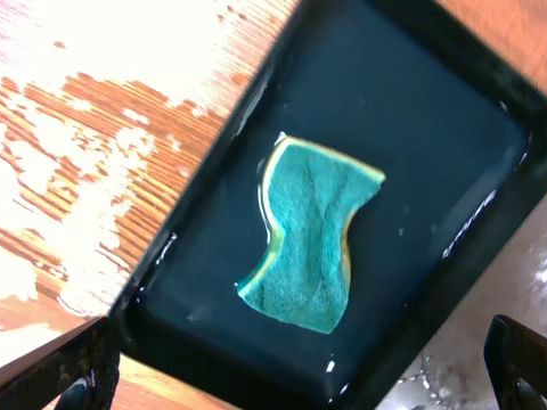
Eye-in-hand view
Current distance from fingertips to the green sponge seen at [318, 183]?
Roughly 13.4 centimetres
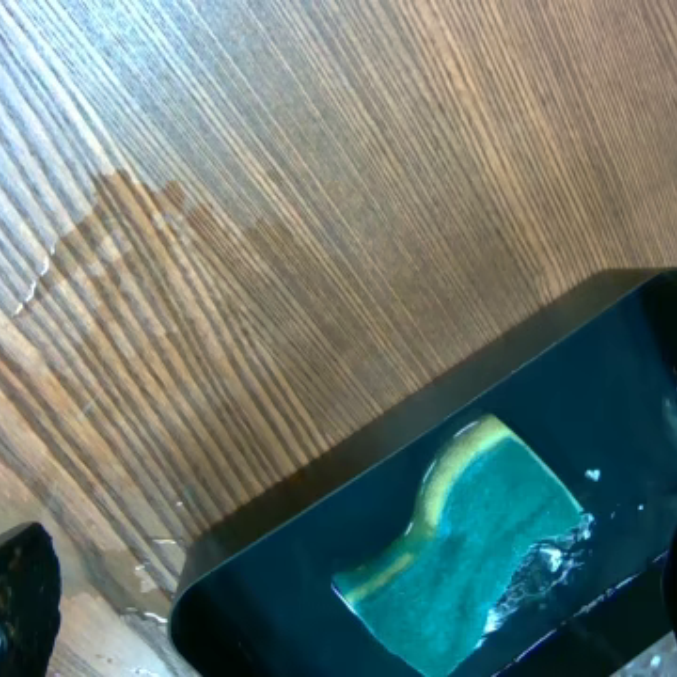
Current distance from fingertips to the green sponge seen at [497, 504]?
Roughly 19.3 centimetres
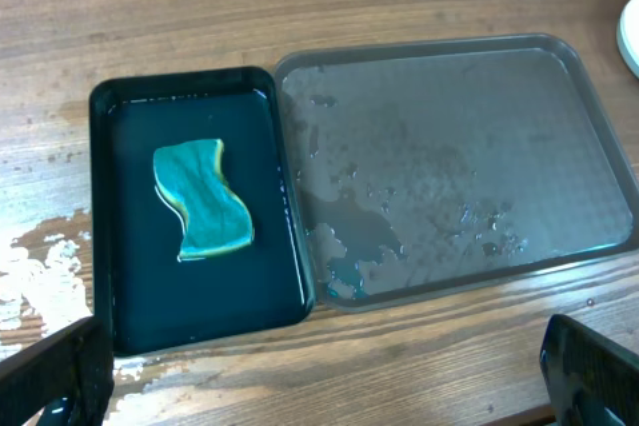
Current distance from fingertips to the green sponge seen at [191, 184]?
Roughly 34.7 centimetres
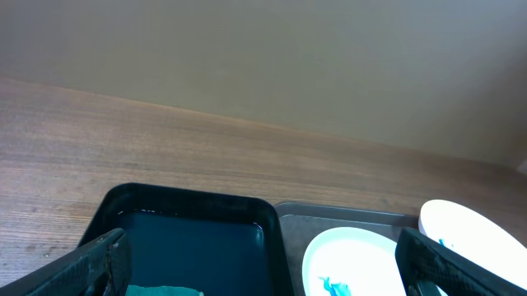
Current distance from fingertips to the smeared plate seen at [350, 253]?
Roughly 29.2 centimetres
